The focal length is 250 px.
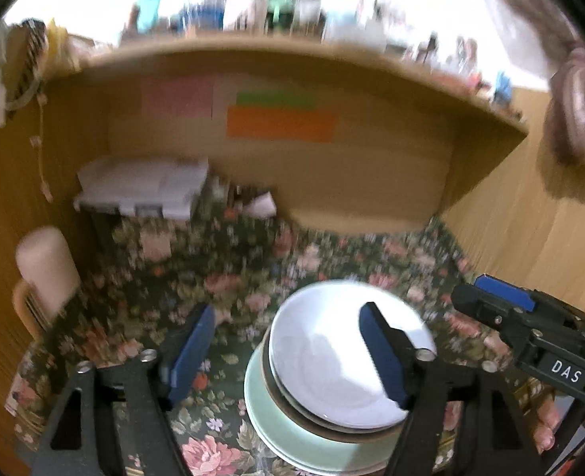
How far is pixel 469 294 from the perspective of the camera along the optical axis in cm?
12.1

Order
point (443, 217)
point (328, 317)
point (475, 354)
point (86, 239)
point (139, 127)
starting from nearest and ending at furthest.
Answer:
1. point (328, 317)
2. point (475, 354)
3. point (86, 239)
4. point (139, 127)
5. point (443, 217)

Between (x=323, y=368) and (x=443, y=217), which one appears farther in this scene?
(x=443, y=217)

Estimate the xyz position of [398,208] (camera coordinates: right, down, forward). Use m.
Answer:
(0.256, -0.072, 0.550)

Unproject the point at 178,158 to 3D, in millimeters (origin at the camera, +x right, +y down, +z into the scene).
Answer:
(-224, -159, 428)

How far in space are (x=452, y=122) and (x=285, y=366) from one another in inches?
24.02

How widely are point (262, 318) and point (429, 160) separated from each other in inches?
19.78

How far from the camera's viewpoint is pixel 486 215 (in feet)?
1.284

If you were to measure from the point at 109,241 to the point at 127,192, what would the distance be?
84 mm

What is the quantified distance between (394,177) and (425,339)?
0.412m

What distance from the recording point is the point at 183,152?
42.5 cm

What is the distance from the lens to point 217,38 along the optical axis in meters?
0.173

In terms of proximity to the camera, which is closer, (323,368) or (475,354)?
(323,368)

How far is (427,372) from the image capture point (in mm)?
61

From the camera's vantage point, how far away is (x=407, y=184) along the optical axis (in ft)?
1.711

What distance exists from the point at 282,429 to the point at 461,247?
0.525m

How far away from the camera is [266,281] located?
38.4 centimetres

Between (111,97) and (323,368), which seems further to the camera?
(111,97)

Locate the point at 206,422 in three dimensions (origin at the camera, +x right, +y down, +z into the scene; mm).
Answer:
(-81, 175, 173)

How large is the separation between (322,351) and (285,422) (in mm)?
77

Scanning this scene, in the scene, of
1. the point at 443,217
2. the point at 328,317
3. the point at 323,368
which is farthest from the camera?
the point at 443,217

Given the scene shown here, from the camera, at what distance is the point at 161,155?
417mm

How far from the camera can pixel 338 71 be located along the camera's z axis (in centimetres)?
29.9
